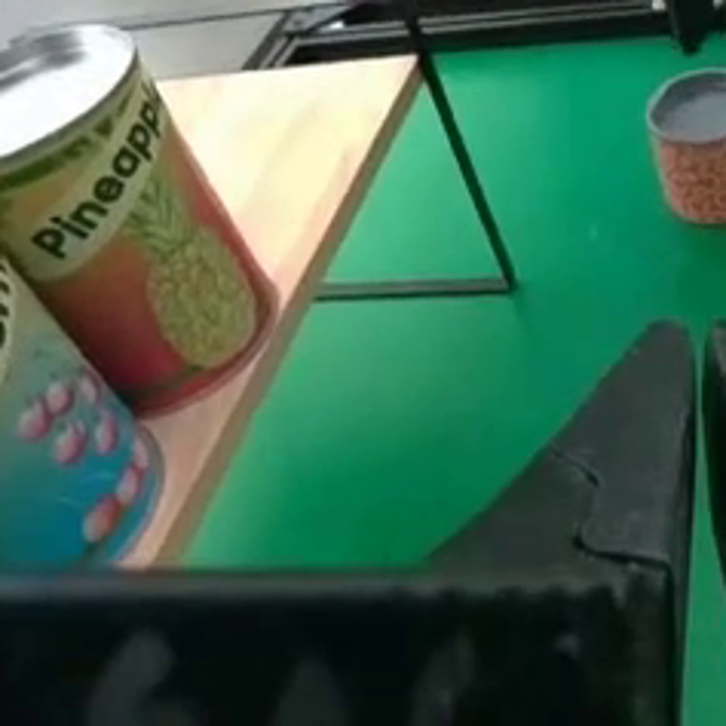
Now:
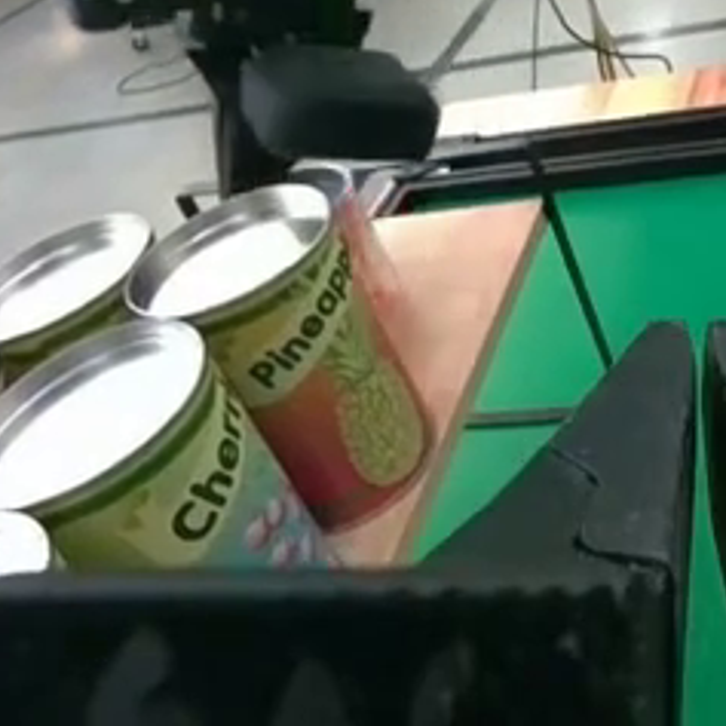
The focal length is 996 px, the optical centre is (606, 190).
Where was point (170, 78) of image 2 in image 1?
out of view
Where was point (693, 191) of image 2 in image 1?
[600, 55]
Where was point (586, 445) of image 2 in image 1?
on the gripper
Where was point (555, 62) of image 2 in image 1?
out of view
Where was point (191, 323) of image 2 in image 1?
out of view
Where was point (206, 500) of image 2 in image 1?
out of view
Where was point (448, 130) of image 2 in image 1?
out of view
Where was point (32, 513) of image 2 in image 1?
out of view
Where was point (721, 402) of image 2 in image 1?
on the gripper
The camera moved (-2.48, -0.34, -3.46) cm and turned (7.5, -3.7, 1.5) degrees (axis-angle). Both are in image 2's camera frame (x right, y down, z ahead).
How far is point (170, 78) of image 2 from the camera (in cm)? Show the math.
Match in image 1: out of view, so can't triangulate
Estimated depth ≈ 386.1 cm
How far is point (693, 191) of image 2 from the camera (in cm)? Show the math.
Match in image 1: (600, 55)
Lens distortion: small
Corrected for the turn = (600, 55) rotated by (-7.5, 3.7, -1.5) degrees = (662, 185)
Disparity in x = 662 - 693 = -31 px
Pixels from centre = 662 - 606 = 56 px
Depth = (focal length × move right - pixels from centre × move ahead) / disparity = (996 × (-2.48) - 56 × (-3.46)) / (-31) = (-2470.08 - (-193.76)) / (-31) = -2276.32 / (-31) = 73.4 cm
